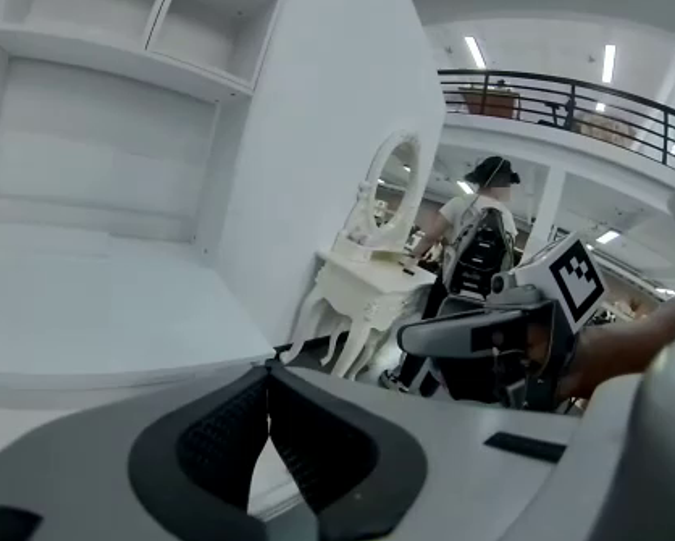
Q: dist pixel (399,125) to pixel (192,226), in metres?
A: Around 1.374m, point to point.
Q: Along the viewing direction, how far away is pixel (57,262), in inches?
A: Roughly 12.5in from the viewpoint.
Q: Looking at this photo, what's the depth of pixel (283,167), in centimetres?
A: About 95.9cm from the camera.
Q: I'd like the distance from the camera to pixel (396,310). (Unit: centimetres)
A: It's roughly 132.6cm from the lens.
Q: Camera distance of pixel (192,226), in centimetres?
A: 76.7cm from the camera.
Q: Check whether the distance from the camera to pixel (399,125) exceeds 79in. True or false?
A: false
